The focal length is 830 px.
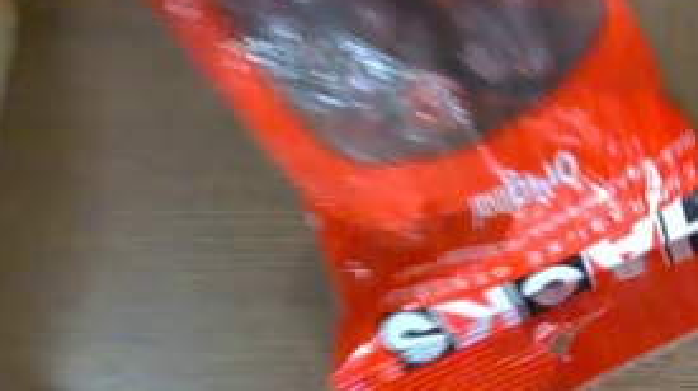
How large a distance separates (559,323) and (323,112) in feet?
0.241

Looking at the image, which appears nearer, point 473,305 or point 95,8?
point 473,305

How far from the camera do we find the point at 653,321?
18.3 cm

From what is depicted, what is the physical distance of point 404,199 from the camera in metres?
0.193

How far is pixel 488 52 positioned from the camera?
17.7 centimetres

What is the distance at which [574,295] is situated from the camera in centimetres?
18.8

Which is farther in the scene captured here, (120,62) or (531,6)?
(120,62)

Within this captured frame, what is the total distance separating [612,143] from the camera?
0.574 feet

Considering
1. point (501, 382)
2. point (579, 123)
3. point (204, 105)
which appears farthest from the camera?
point (204, 105)

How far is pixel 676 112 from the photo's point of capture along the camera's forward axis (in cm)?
17.9

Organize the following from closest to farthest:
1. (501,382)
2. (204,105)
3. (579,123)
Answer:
(579,123) → (501,382) → (204,105)

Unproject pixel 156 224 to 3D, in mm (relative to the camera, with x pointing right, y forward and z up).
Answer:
(-53, 246, -9)

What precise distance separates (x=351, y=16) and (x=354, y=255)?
59 millimetres

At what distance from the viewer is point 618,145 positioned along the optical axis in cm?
17.5

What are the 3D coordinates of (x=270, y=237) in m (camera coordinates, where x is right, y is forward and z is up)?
(-0.021, 0.236, -0.012)

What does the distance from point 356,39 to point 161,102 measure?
0.076 meters

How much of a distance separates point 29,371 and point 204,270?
0.223 feet

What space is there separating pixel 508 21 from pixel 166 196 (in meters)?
0.114

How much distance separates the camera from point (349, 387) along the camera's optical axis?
0.685 ft

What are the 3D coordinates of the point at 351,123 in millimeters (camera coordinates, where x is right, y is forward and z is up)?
(1, 190, 16)

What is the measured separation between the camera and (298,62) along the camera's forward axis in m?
0.190

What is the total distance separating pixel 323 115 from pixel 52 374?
0.131 m

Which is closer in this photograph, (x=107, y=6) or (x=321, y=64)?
(x=321, y=64)
